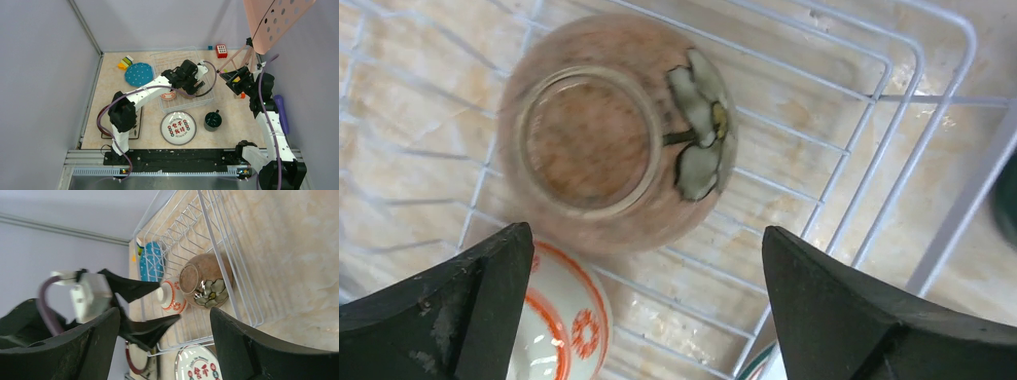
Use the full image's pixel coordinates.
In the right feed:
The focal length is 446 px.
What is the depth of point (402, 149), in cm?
31.2
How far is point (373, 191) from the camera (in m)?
0.322
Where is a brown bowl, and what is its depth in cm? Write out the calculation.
Pixel: (617, 145)
Opposite edges: (563, 26), (672, 242)
Size in pixels = √((672 − 563)² + (242 − 26)²) = 242 px
Physical size ≈ 11.3 cm
Depth = focal length × physical size / size in pixels = 446 × 11.3 / 242 = 20.8 cm
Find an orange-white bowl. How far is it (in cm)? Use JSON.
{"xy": [555, 340], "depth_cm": 23.4}
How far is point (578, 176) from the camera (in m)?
0.195
